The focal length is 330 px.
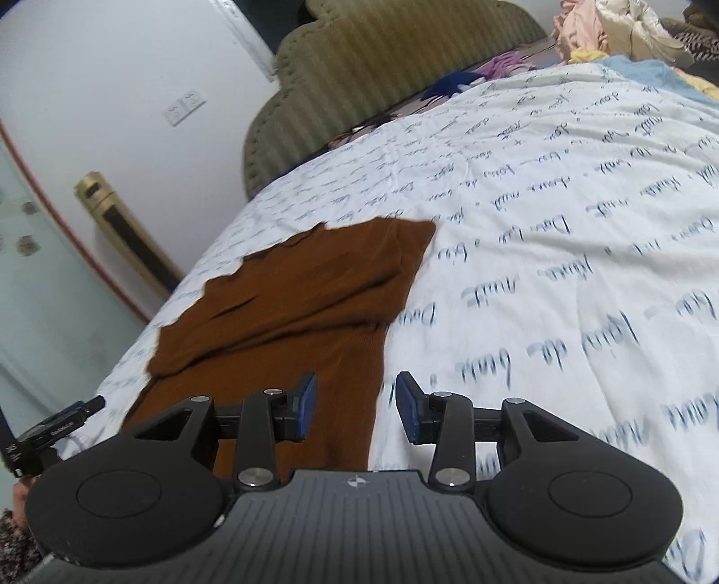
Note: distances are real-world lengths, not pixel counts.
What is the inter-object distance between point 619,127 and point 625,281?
267 millimetres

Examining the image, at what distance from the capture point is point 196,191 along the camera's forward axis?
1.28m

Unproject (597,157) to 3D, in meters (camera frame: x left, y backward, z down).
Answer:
(-0.269, -0.280, -0.160)

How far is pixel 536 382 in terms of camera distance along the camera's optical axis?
0.17m

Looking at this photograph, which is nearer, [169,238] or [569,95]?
[569,95]

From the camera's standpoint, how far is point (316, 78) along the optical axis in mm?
1227

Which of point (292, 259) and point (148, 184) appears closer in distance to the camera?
point (292, 259)

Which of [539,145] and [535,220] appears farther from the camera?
[539,145]

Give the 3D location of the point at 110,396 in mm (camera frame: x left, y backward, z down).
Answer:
(468, -484, 183)

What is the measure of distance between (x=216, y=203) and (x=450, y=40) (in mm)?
1481

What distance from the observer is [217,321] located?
1.490 feet

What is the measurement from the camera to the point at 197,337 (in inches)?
17.65

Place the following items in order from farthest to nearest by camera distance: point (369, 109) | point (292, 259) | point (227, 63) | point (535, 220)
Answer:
point (369, 109), point (227, 63), point (292, 259), point (535, 220)

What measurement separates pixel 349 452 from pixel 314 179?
66.4 cm

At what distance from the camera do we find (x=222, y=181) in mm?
1305

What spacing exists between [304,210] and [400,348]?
1.443 feet

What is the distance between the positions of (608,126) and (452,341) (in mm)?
358

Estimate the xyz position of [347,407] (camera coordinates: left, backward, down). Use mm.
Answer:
(8, -222, 74)

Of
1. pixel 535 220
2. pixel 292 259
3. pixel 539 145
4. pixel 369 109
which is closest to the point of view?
pixel 535 220

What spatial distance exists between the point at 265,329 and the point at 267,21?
1.60 metres

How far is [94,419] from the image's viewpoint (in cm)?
44.7

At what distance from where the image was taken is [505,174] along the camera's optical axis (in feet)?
1.17

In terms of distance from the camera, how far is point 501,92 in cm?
56.8
